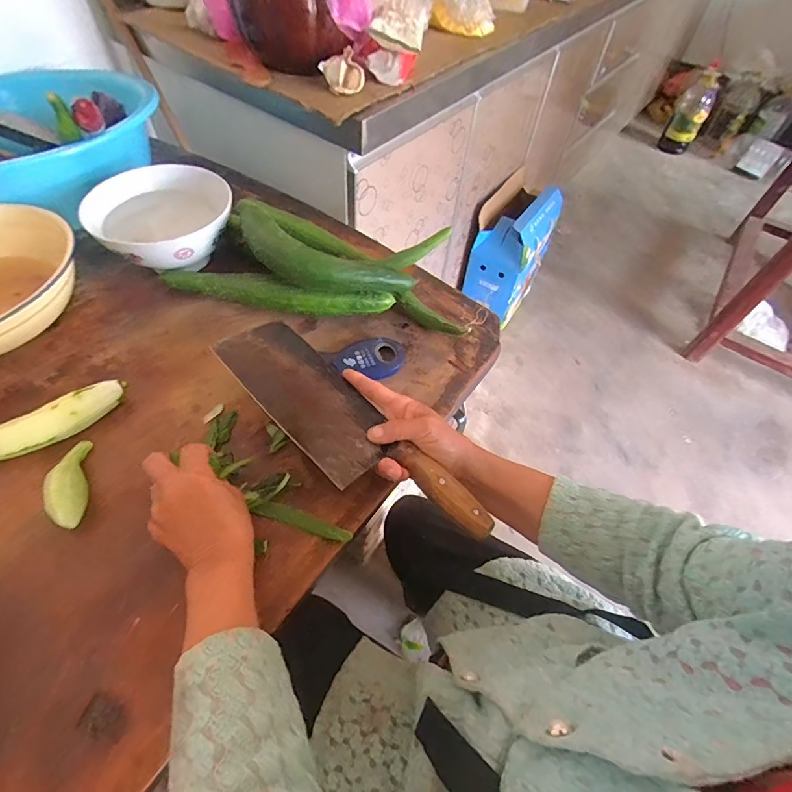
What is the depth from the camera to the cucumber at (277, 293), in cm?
55.8
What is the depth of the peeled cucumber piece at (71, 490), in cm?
42.4
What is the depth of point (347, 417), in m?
0.421
